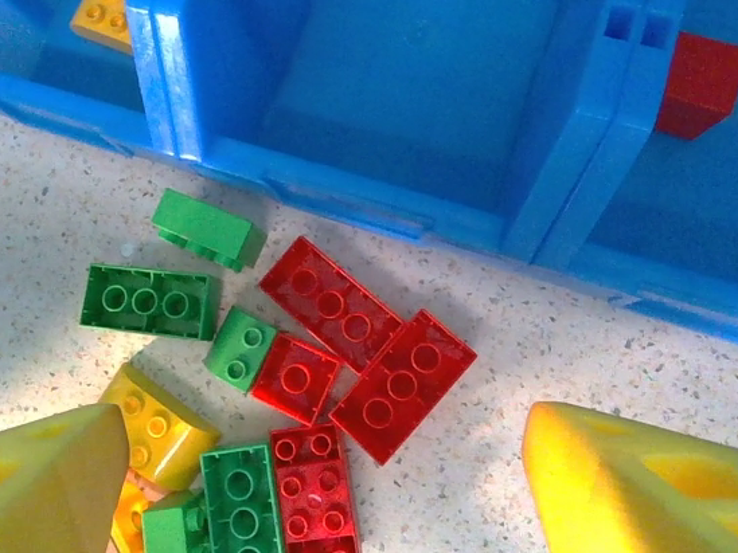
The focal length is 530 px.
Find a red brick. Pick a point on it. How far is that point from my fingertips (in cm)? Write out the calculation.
Where the fingertips would meet: at (324, 431), depth ≈ 9.3 cm
Red brick: at (707, 83), depth ≈ 22.4 cm
Ahead = object depth - fingertip depth = 22.4 - 9.3 = 13.1 cm
Right of the fingertips ≈ 16.7 cm
Down from the fingertips ≈ -10.0 cm
Distance = √(ahead² + right² + down²) = √(13.1² + 16.7² + (-10.0)²) = 23.5 cm
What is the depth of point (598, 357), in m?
0.24
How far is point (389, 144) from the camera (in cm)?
27.2
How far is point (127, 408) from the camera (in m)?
0.25
